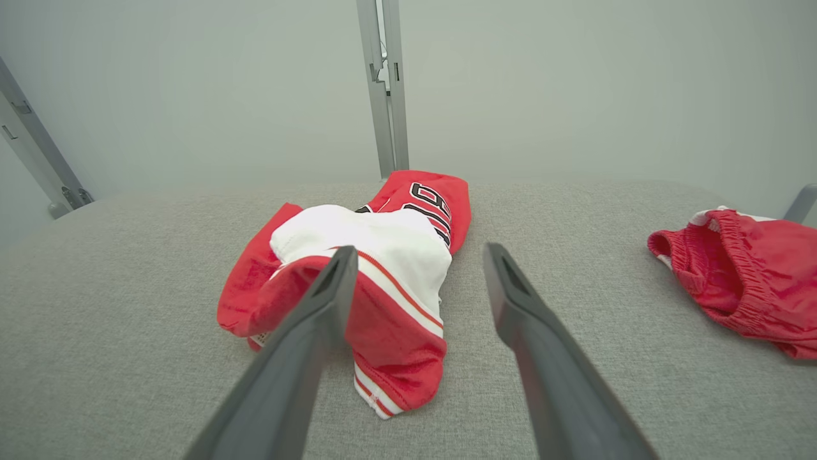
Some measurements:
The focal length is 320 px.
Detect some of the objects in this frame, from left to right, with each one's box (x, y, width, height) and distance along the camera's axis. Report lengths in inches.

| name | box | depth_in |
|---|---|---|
| red cloth garment | [217, 171, 254, 247] | 8.6 |
| red and white jersey | [357, 171, 114, 83] | 12.5 |

